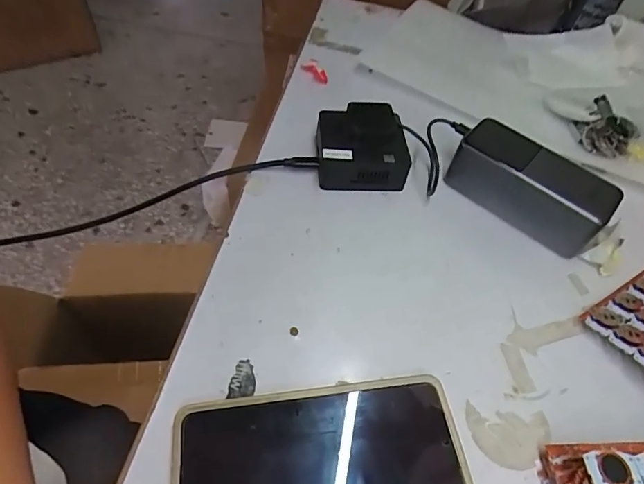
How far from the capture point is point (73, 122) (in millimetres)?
1536

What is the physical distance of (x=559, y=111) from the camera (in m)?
0.490

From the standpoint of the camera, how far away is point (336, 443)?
263 millimetres

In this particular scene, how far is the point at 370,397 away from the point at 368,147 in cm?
21.0

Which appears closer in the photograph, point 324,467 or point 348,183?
point 324,467

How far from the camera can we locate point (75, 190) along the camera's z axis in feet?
4.529

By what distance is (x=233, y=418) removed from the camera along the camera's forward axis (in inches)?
10.54

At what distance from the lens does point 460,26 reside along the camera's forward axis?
60.1cm

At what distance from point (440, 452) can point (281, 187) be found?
24.3 centimetres

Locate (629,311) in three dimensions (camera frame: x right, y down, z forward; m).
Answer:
(0.234, 0.053, 0.340)

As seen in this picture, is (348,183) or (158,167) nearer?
(348,183)

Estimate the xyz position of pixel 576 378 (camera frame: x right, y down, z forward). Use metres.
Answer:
(0.180, 0.096, 0.315)

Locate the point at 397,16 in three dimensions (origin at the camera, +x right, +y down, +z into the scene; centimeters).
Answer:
(10.5, -31.5, 62.6)

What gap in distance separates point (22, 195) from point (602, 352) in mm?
1528

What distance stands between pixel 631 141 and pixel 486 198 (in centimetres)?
18.3

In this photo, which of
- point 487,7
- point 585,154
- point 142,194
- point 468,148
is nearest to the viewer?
point 468,148

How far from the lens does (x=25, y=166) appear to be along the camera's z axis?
55.34 inches

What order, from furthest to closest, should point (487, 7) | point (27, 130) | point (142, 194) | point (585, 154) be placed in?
point (27, 130)
point (142, 194)
point (487, 7)
point (585, 154)

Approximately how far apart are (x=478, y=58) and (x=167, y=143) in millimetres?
1180

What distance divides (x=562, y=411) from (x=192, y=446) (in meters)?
0.240

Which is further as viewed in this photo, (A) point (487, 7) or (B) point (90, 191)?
(B) point (90, 191)

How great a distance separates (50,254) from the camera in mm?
1240

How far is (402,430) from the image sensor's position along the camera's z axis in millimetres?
271
